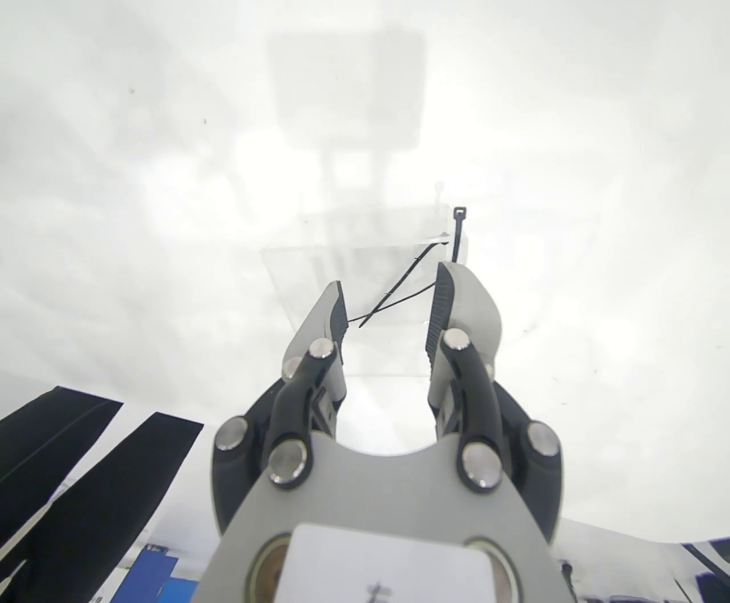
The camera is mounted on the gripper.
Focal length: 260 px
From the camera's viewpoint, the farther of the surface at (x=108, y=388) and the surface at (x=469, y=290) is the surface at (x=108, y=388).
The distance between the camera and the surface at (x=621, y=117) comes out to 4.4 in.
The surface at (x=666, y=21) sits 3.7 in from the camera.
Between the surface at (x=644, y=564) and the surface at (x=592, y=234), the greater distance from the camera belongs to the surface at (x=644, y=564).
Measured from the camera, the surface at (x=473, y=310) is 3.3 in away.
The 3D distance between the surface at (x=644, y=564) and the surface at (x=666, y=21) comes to 183.2 in.
